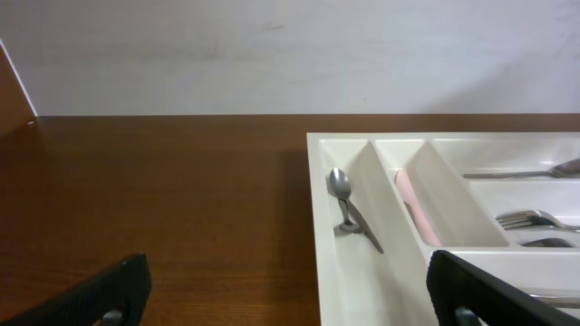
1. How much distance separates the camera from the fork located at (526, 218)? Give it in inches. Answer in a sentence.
That's 12.9 in.
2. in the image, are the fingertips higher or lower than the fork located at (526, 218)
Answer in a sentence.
The fingertips are lower in the image.
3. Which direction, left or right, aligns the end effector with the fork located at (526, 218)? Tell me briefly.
Right!
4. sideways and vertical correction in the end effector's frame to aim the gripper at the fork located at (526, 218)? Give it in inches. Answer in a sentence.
It's 10.5 in to the right and 5.0 in down in the gripper's frame.
